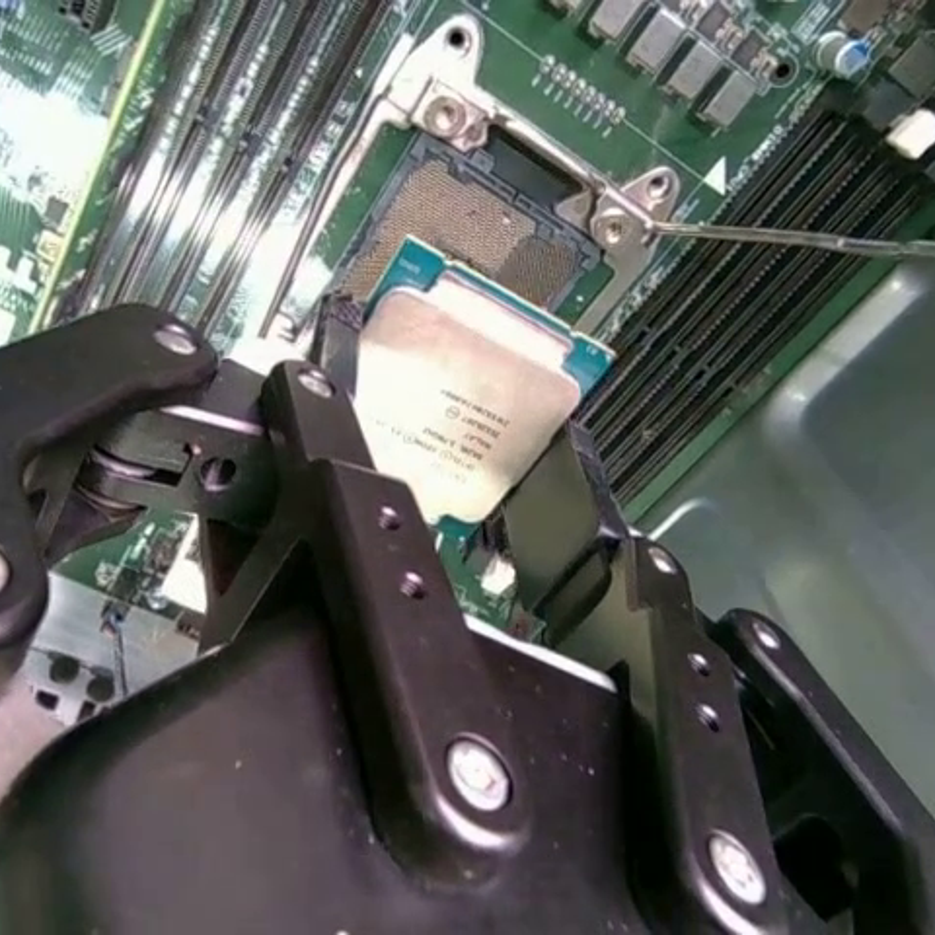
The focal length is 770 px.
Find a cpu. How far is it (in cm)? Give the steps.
Pixel: (460, 390)
Opposite edges: (357, 339), (544, 448)
Size in pixels = sqrt((544 - 357)^2 + (448 - 339)^2) = 216 px
Real size: about 4.3 cm
Distance from the camera = focal length * real size / size in pixels = 770 * 4.3 / 216 = 15.3 cm
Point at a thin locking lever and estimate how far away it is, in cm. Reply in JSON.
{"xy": [821, 242], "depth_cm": 13.2}
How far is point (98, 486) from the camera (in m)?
0.10
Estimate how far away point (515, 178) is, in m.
0.17
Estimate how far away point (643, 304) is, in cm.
19.1
